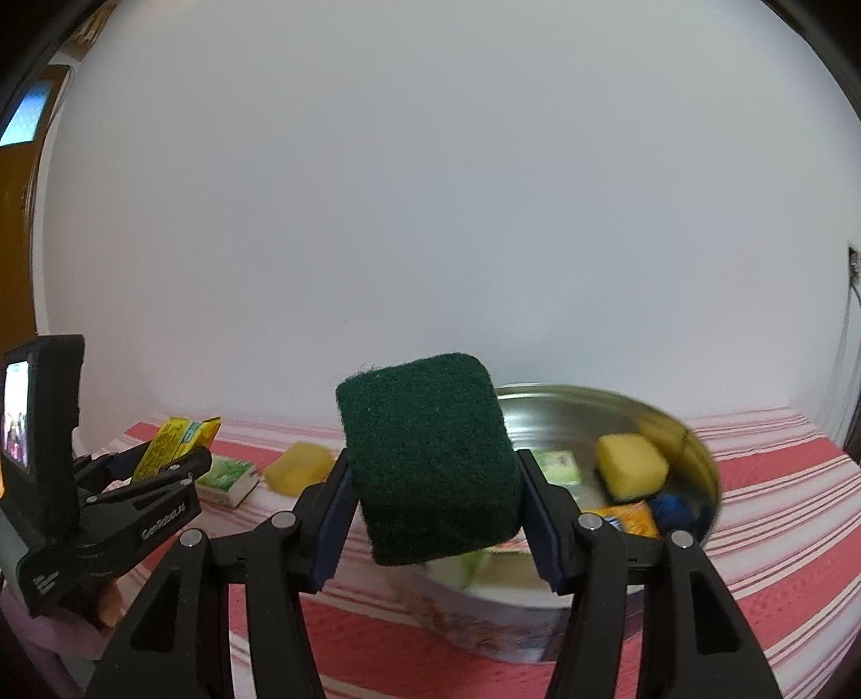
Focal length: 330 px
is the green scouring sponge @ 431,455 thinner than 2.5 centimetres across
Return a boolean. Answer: False
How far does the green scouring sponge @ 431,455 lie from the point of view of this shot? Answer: I'd estimate 3.8 inches.
